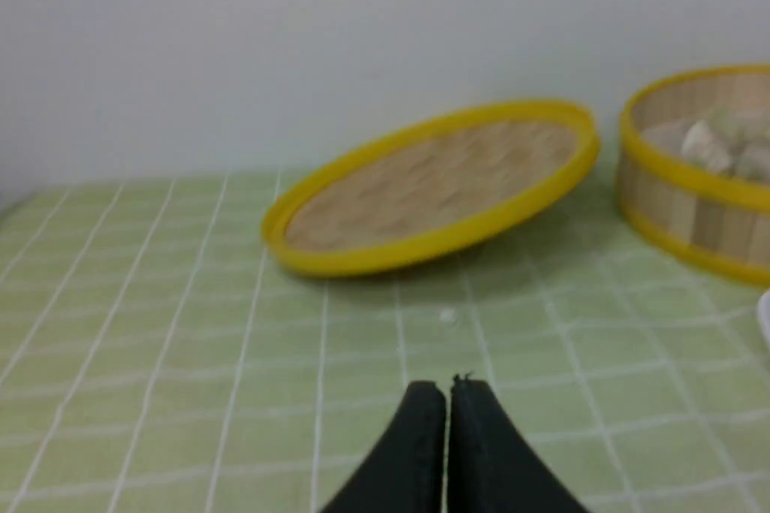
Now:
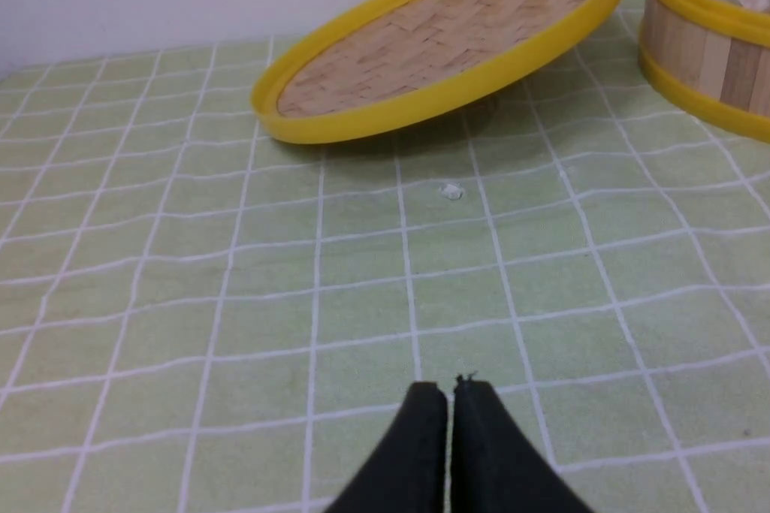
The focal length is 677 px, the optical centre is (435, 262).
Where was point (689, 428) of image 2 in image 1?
out of view
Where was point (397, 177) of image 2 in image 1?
[396, 304]
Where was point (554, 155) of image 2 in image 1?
[541, 287]
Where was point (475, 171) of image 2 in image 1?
[469, 301]
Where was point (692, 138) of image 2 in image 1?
[667, 277]
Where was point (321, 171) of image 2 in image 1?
[324, 297]
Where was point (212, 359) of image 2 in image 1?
[217, 475]
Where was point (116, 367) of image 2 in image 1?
[122, 481]
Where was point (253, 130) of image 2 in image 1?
[261, 256]
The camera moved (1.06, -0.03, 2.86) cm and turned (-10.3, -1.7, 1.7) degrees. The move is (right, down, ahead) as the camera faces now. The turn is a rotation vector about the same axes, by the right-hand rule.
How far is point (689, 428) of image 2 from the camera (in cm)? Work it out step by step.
Same point in image 1: out of view, so can't triangulate
Depth ≈ 26.6 cm
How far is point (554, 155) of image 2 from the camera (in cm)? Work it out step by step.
Same point in image 1: (541, 287)
Lens distortion: small
Corrected for the turn = (541, 287) rotated by (10.3, 1.7, -1.7) degrees = (562, 161)
Disparity in x = 562 − 554 = 8 px, too small to triangulate
Depth ≈ 41.3 cm
